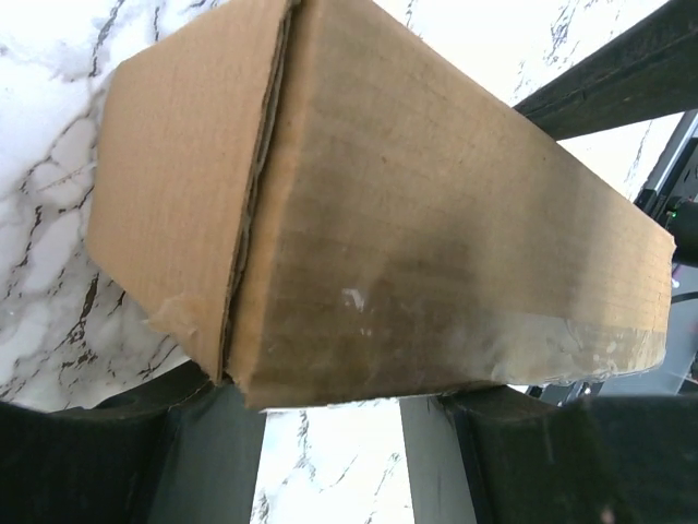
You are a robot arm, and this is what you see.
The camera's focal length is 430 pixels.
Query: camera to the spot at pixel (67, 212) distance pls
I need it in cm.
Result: About 11.5 centimetres.
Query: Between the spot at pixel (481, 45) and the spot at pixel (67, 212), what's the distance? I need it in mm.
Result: The distance is about 187 millimetres.
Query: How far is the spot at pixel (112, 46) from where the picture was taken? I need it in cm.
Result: The spot at pixel (112, 46) sits about 11.2 centimetres away.
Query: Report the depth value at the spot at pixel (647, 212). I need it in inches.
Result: About 16.5 inches from the camera.
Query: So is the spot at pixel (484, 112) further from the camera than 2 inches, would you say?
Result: Yep.
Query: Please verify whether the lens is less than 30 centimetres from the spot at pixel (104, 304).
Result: Yep.
